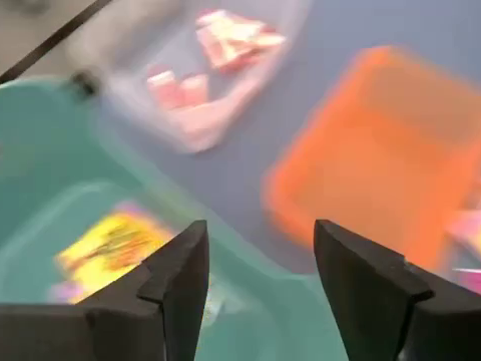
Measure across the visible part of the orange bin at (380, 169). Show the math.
Physical span ~ 13.3 cm
Edges: (309, 126), (463, 202)
Span in pixels = sqrt((463 - 309)**2 + (202 - 126)**2) = 172 px
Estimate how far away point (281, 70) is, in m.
0.362
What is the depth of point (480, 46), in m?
0.369
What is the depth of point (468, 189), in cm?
24.8
